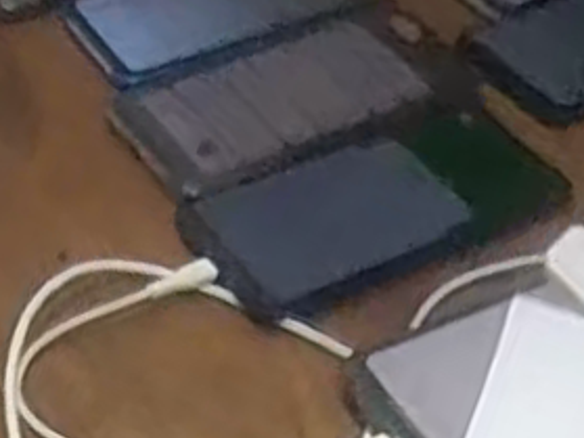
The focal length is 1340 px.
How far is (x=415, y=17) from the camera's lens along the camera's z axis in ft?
2.261

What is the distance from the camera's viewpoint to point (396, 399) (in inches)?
19.72

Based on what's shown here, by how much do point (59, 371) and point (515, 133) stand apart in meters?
0.245

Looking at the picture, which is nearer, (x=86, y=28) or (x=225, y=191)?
(x=225, y=191)

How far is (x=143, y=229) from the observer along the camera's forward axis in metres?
0.569

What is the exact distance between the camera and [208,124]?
610mm

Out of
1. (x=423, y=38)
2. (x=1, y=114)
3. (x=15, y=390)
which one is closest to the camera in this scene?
(x=15, y=390)

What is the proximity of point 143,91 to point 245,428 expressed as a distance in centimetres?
19.4

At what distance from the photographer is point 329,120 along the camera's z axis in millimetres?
623

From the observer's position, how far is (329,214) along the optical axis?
0.578 m

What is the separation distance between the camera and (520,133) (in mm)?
626

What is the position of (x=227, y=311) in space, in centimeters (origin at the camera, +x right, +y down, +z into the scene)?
(-2.6, 3.7, 53.5)

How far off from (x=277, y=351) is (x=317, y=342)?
0.052 feet

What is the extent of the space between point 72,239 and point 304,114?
0.422ft

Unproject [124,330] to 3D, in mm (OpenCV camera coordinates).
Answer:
(-66, 44, 522)

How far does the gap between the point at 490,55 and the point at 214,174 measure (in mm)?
165

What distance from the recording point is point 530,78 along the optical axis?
25.83 inches

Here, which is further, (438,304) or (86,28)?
(86,28)

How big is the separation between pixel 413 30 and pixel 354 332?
202 mm

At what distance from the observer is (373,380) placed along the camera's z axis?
50.7 cm

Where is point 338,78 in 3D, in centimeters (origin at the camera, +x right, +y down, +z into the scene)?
(2.1, -6.6, 64.5)

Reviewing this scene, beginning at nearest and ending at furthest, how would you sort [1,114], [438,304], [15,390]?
[15,390] < [438,304] < [1,114]
